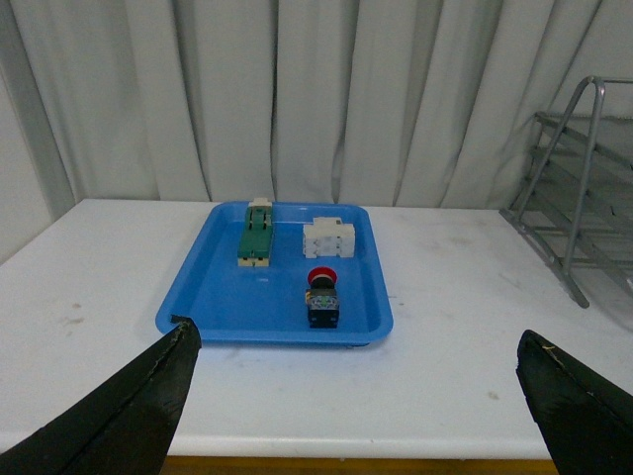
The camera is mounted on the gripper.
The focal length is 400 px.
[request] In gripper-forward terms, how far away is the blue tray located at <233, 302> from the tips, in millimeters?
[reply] 314
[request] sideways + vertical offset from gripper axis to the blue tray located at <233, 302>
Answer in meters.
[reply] left: 0.111, then down: 0.242
